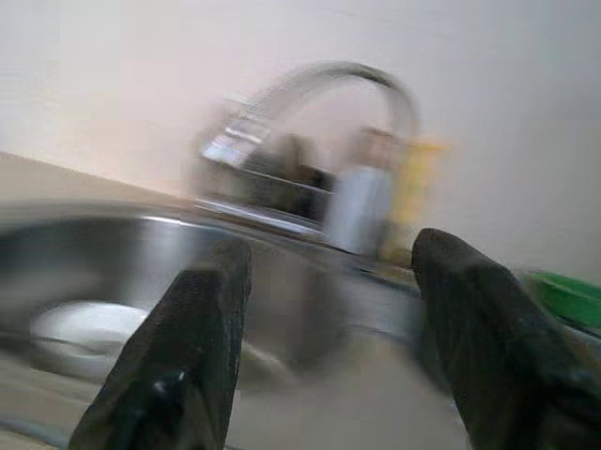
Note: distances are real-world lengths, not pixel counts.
As the crow flies, the point at (126, 239) to the point at (209, 215) is twelve centimetres.
The camera is separated from the point at (260, 377) by forty-nine centimetres.
A string stretched from the point at (508, 275) to the point at (307, 244) would measure forty-eight centimetres.
The point at (307, 244) lies at roughly fifty-six centimetres from the camera.
The scene depth at the point at (142, 289) is fifty-one centimetres.
The distance separating the point at (142, 289) and the point at (260, 377) is roughly nineteen centimetres.
In camera coordinates, the point at (126, 239) has a depth of fifty centimetres.
